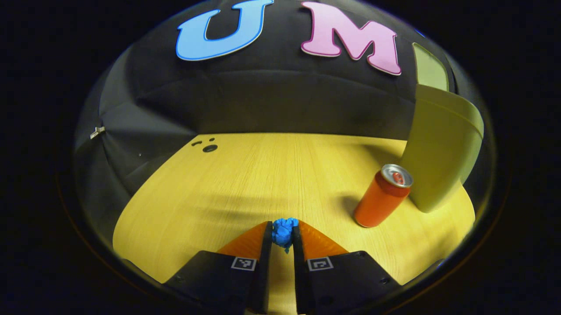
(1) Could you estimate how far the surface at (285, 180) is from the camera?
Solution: 0.32 metres
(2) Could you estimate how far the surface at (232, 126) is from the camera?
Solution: 0.49 metres
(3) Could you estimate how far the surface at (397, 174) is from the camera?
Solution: 0.15 metres
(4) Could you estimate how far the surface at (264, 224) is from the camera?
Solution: 0.13 metres
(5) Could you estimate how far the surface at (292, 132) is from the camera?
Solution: 0.51 metres
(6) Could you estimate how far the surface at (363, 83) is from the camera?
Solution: 0.32 metres
